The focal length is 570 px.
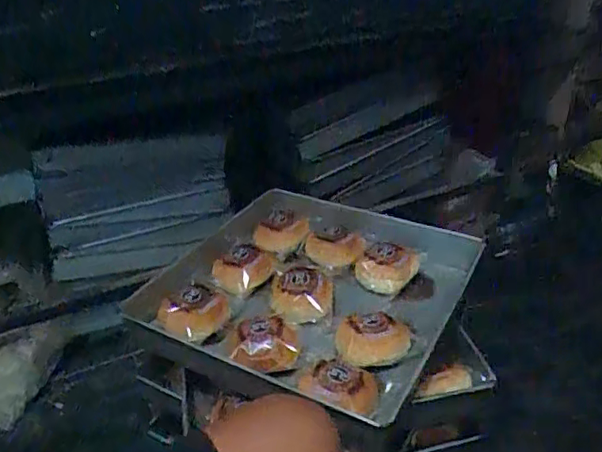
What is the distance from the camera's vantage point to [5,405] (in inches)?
45.91

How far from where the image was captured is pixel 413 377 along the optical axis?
28.89 inches

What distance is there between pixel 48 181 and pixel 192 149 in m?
0.359

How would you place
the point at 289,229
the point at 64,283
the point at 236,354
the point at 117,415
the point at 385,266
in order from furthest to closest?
1. the point at 64,283
2. the point at 117,415
3. the point at 289,229
4. the point at 385,266
5. the point at 236,354

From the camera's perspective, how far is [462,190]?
1310mm

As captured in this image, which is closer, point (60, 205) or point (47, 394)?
point (47, 394)

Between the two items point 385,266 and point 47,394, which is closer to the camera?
point 385,266

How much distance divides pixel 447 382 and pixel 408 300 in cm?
14.9

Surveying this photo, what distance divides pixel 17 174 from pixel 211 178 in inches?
19.54

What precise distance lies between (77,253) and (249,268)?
58.8 centimetres

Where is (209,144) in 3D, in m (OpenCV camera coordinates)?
(-0.191, -0.170, 1.192)

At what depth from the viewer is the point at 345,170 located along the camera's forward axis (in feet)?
4.270

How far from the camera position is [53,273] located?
4.285 feet

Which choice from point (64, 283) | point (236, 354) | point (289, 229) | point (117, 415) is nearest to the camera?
point (236, 354)

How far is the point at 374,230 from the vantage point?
96.3 cm

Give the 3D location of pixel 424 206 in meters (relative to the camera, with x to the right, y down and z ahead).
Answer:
(0.313, -0.049, 1.439)

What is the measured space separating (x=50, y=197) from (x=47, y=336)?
319mm

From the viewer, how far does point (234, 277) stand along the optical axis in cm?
91.0

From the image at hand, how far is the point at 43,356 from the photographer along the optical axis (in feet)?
4.025

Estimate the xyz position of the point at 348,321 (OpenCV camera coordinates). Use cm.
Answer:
(6.6, 13.1, 78.4)

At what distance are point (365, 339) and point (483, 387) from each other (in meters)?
0.163

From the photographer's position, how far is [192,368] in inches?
30.02

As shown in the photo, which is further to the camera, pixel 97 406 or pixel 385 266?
pixel 97 406
